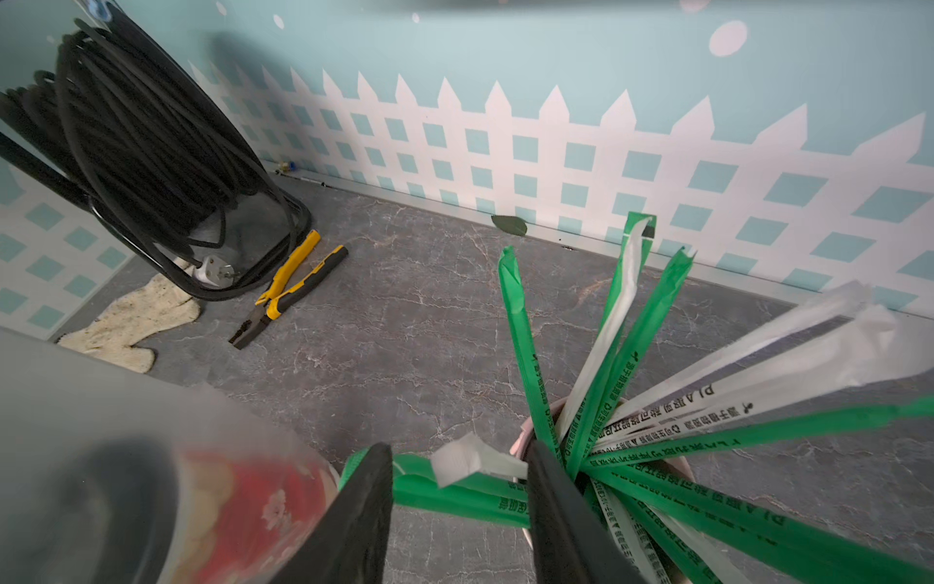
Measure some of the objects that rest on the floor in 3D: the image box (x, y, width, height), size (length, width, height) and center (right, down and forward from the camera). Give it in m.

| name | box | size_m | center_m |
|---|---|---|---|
| yellow black pliers | [229, 230, 120, 119] | [0.169, 0.071, 0.016] | [-0.243, -0.006, 0.432] |

